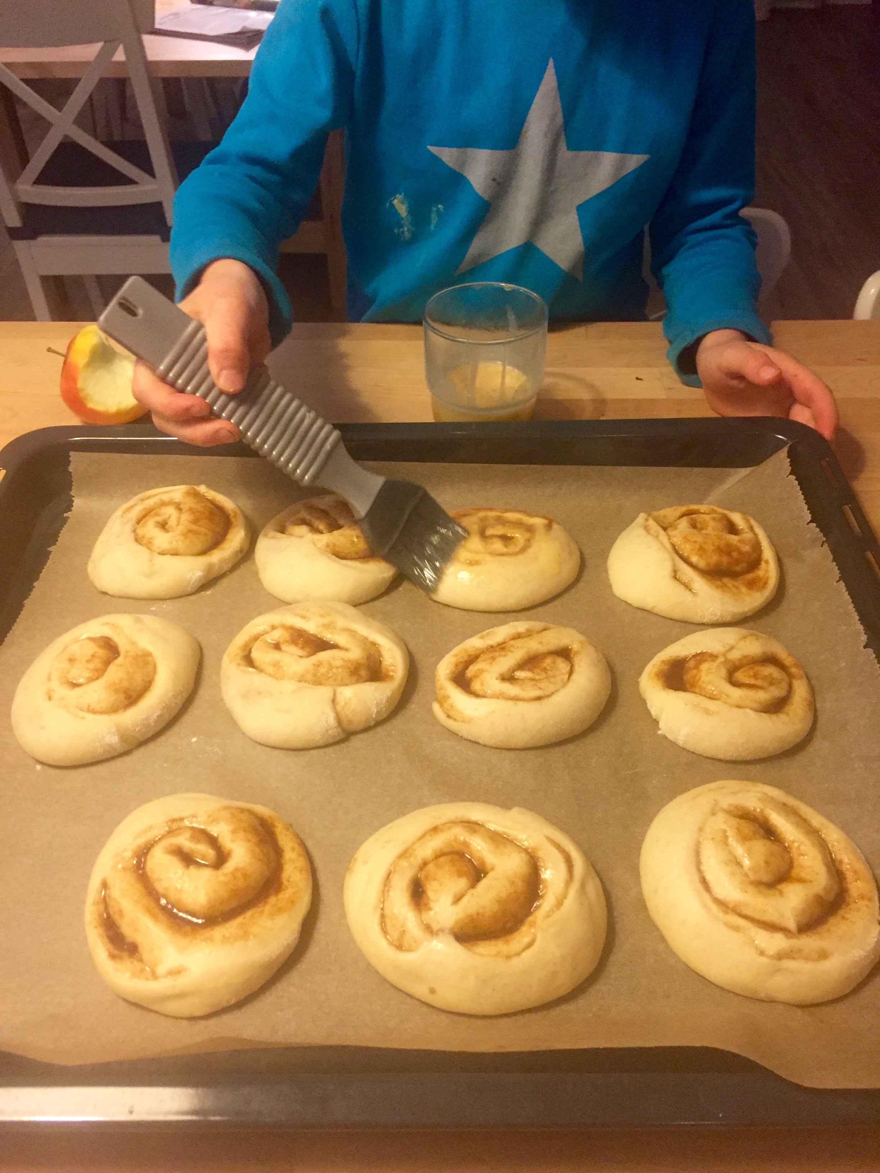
[INFO] the clear glass tumbler at (485, 351) distance from lens: 22.2 inches.
[INFO] the pastry brush at (288, 435) depth: 19.4 inches.
[INFO] the half-eaten apple at (99, 379) depth value: 23.3 inches.
